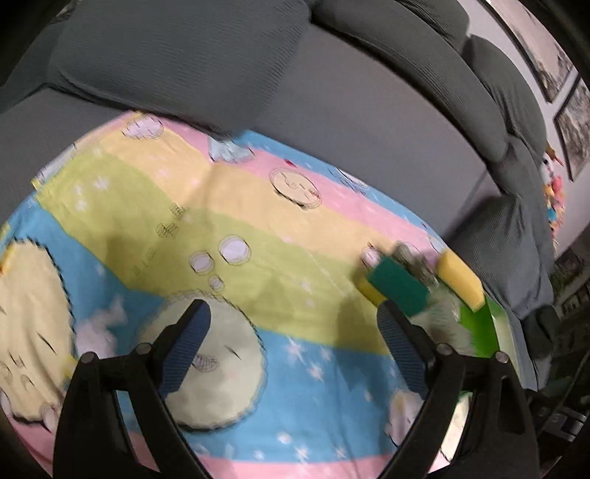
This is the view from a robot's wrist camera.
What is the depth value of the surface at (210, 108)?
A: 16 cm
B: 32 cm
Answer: B
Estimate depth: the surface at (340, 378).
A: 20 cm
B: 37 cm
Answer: A
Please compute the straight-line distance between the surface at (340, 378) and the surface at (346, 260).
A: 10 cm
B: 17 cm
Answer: B
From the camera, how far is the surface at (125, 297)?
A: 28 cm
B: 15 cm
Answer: B
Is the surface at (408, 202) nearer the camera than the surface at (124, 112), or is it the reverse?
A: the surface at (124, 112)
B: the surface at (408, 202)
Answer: A
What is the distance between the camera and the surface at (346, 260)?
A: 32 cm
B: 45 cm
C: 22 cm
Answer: A
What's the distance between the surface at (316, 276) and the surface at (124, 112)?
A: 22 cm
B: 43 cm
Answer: B
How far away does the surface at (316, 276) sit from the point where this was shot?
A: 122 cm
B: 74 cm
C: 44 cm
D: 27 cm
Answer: D
